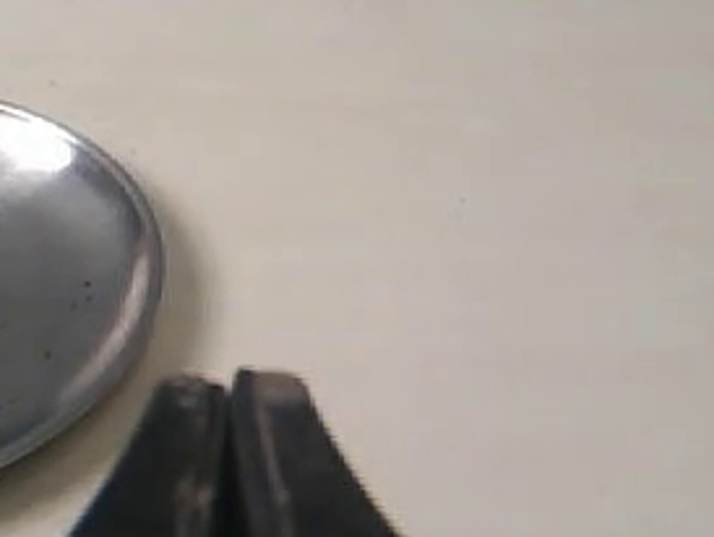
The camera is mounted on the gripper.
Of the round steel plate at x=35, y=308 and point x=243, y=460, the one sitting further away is the round steel plate at x=35, y=308.
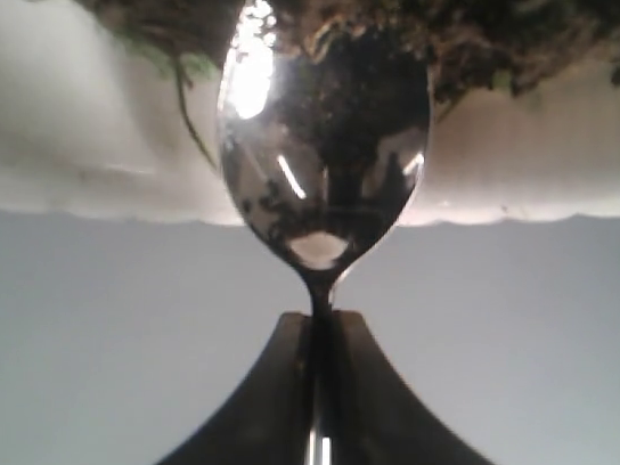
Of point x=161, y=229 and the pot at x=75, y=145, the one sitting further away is point x=161, y=229.
